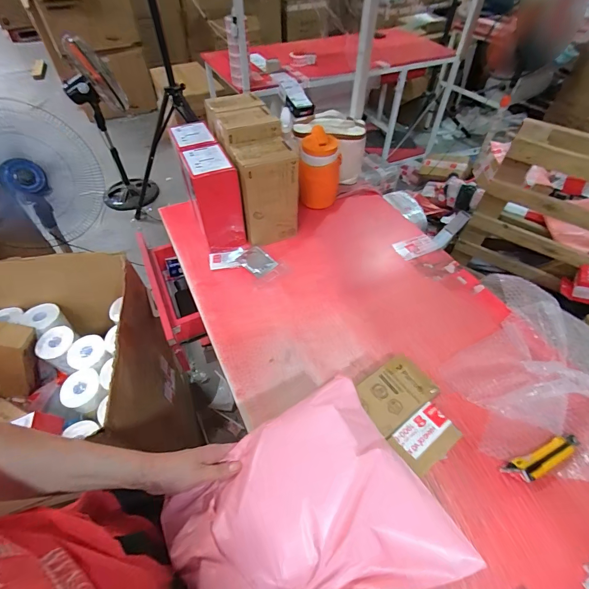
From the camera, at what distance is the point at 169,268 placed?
1.128 m

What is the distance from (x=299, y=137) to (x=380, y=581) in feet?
3.653

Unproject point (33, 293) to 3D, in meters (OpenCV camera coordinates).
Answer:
(-0.806, -0.002, 1.026)

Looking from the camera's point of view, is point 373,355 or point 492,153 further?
point 492,153

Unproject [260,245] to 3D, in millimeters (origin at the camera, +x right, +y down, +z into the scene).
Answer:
(-99, -144, 969)

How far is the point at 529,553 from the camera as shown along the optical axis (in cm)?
52.2

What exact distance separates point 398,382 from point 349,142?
79.4cm

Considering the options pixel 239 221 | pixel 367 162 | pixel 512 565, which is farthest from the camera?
pixel 367 162

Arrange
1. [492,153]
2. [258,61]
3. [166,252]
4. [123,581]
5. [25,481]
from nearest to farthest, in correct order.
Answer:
[123,581] < [25,481] < [166,252] < [492,153] < [258,61]

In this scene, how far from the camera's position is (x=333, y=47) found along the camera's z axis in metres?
2.341

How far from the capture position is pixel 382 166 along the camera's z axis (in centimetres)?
262.0

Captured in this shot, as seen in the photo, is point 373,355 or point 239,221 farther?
point 239,221

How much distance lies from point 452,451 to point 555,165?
1052mm

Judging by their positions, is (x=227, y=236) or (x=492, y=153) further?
(x=492, y=153)

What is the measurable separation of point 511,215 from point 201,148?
4.565 feet

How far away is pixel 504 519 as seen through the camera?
0.550m

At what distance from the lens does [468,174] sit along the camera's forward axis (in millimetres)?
2444

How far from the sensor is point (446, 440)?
0.543 meters

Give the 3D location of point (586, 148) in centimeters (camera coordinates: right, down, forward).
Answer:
(92.8, -46.4, 105.5)

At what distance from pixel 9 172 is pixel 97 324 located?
1.787ft

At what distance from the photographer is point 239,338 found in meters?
0.781

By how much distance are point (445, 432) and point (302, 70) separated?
7.775 feet

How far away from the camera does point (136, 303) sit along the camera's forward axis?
970 mm
